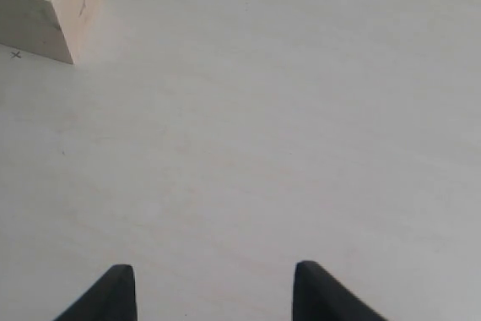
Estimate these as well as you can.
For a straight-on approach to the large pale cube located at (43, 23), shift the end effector 13.0 centimeters to the left and 7.2 centimeters up.
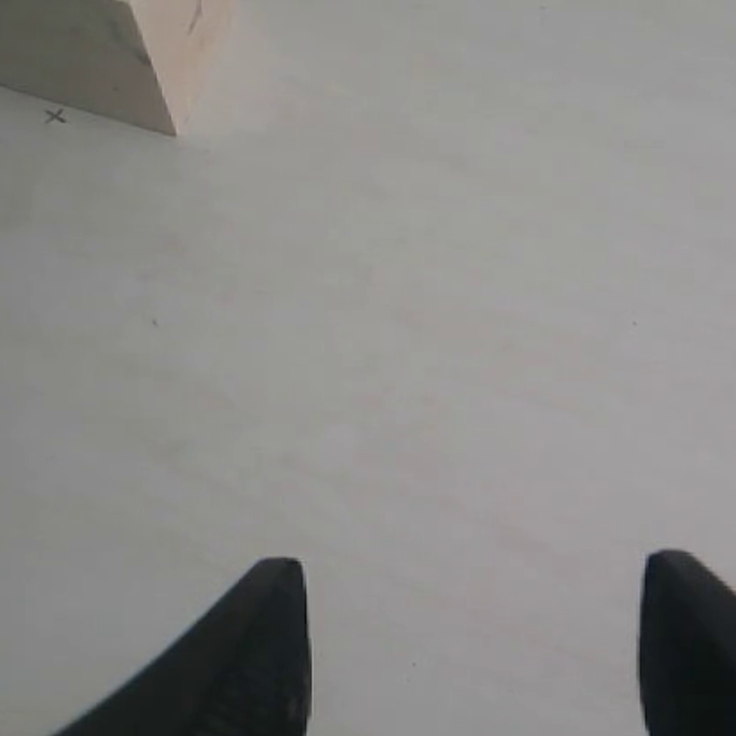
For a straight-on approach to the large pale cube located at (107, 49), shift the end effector 13.2 centimeters to the left and 7.2 centimeters up.
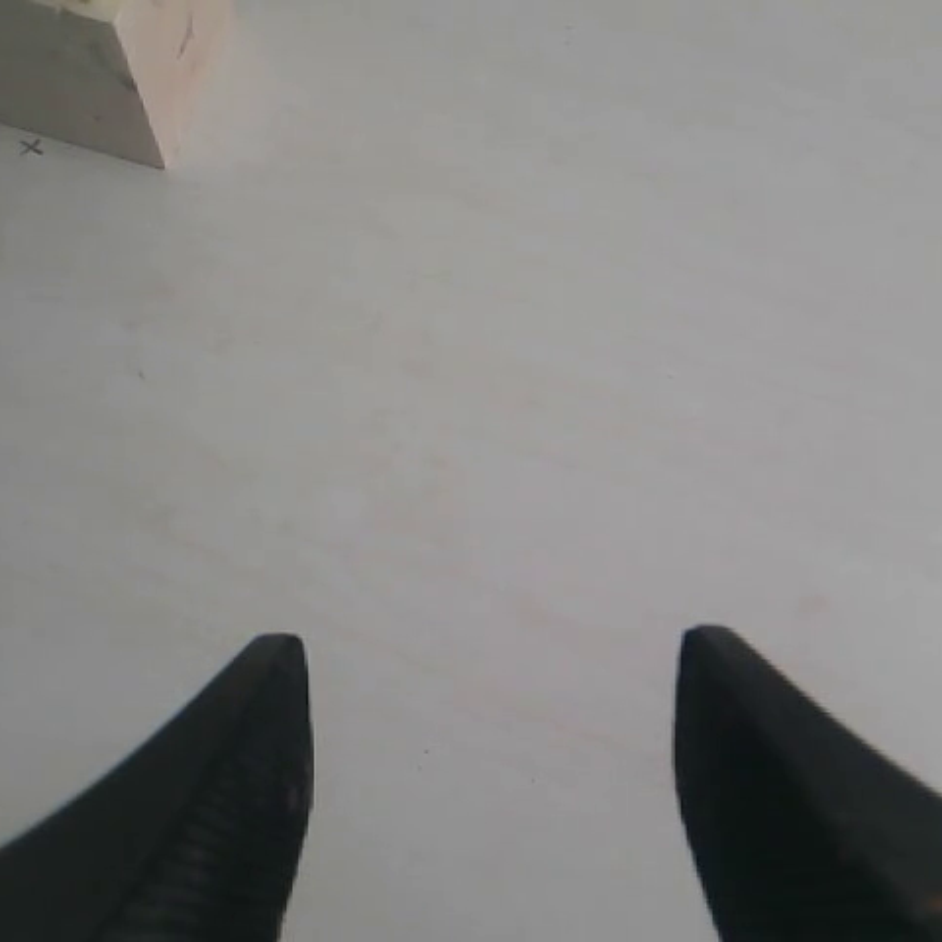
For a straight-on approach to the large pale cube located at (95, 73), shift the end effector 13.0 centimeters to the left and 7.2 centimeters up.
